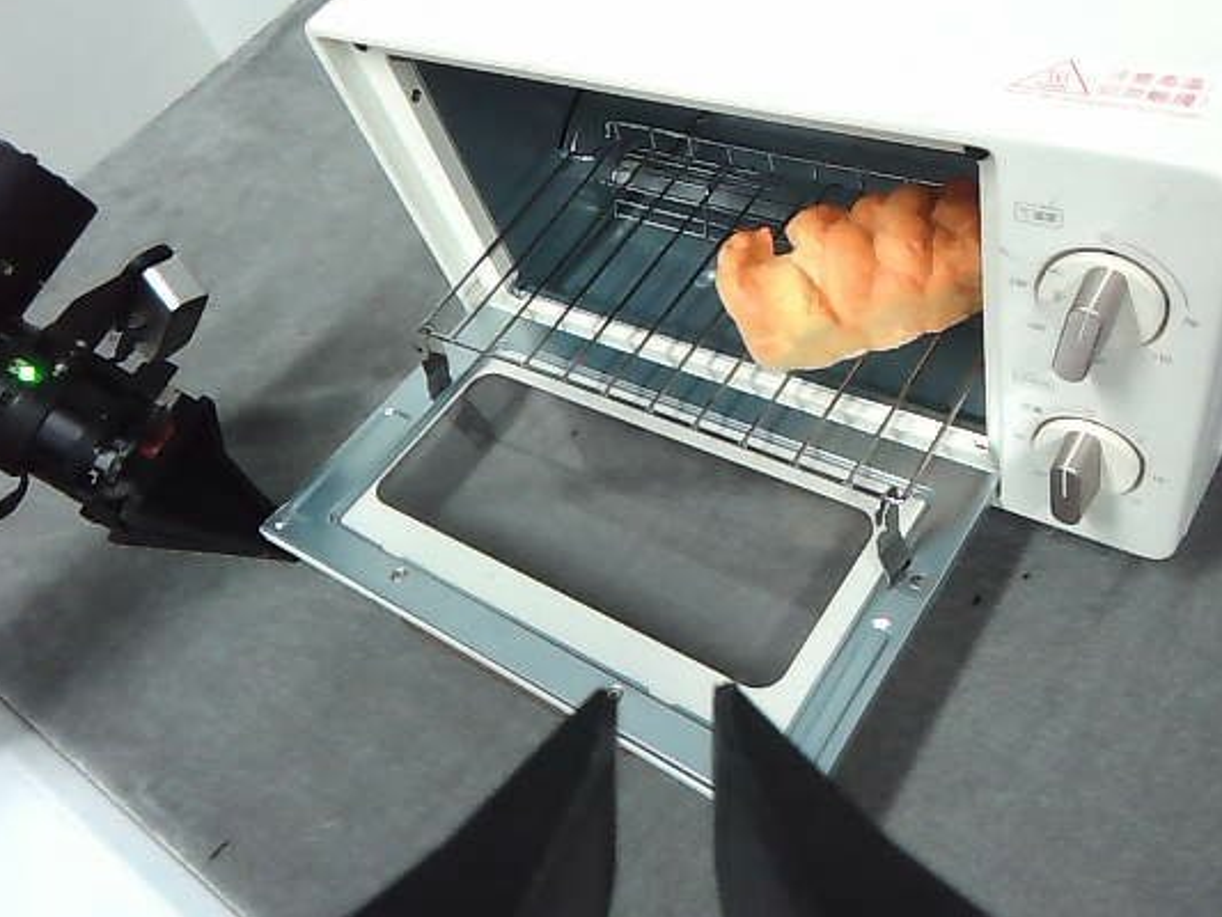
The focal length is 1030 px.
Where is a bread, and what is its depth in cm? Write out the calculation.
Pixel: (879, 271)
Edges: (838, 208), (878, 349)
Size in pixels = √((878 - 838)² + (349 - 208)²) = 147 px
Real size ≈ 5.6 cm
Depth = focal length × real size / size in pixels = 1030 × 5.6 / 147 = 39.2 cm
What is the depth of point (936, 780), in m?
0.382
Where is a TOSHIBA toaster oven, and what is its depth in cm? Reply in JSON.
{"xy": [604, 500], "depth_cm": 50.2}
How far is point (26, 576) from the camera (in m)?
0.569
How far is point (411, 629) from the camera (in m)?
0.485
